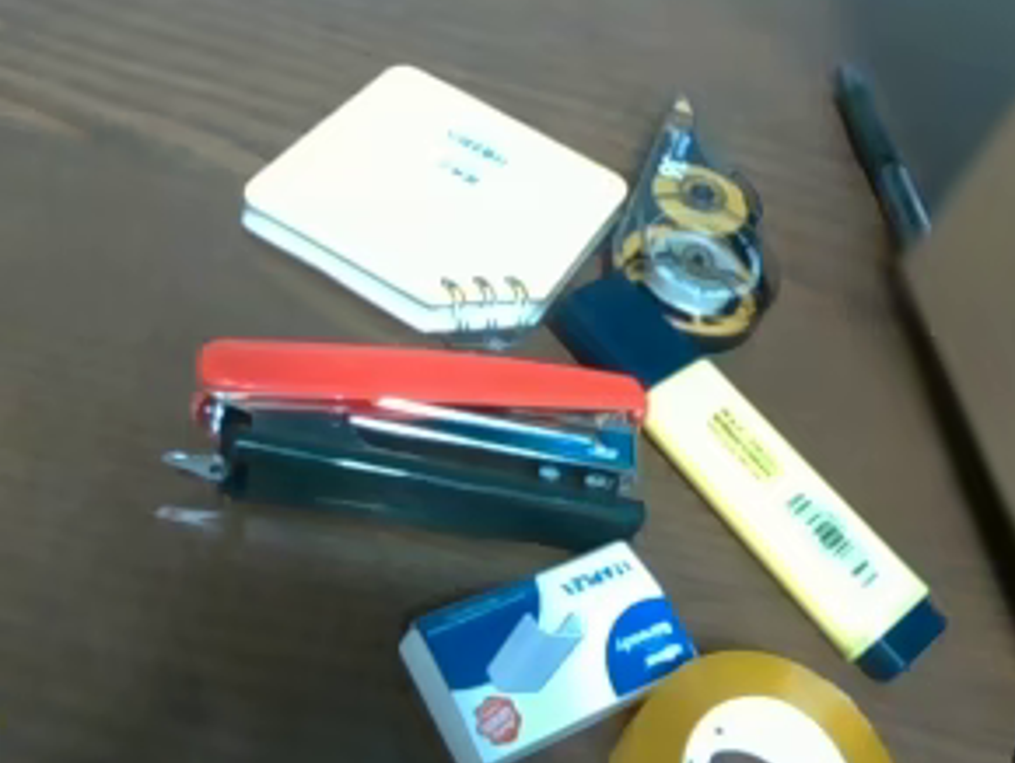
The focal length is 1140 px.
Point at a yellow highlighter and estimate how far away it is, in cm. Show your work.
Position in the image: (845, 575)
Edge pixels: (572, 291), (917, 654)
Span in the image = √((917 - 572)² + (654 - 291)²) = 501 px
True span ≈ 11.5 cm
Distance from the camera = focal length · true span / span in the image = 1140 · 11.5 / 501 = 26.2 cm
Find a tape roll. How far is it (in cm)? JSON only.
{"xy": [743, 701], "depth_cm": 22.1}
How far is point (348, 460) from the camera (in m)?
0.24
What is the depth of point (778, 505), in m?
0.26
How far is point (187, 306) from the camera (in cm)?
27.7
